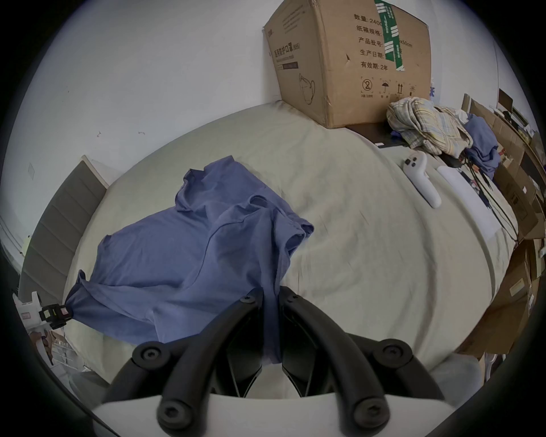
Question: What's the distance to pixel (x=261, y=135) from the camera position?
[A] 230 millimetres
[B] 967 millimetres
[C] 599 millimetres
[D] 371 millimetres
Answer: D

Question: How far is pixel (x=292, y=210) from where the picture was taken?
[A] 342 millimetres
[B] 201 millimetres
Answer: B

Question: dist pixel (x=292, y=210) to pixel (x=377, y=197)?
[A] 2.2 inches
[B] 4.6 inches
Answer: B

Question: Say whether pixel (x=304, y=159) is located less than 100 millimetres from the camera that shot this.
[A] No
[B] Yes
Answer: A

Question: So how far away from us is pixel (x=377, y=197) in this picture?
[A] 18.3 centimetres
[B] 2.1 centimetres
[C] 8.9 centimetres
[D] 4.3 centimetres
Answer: A

